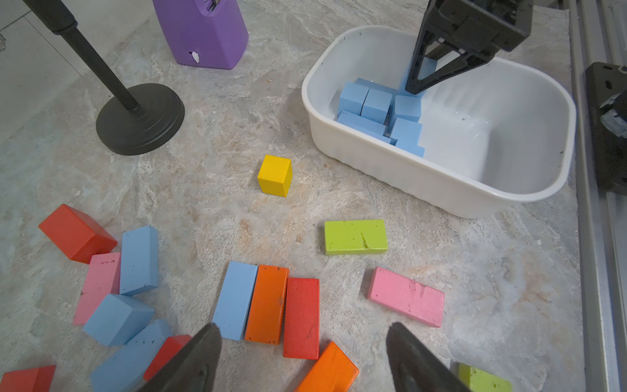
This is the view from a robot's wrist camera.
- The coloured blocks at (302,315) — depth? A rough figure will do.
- ~18 centimeters.
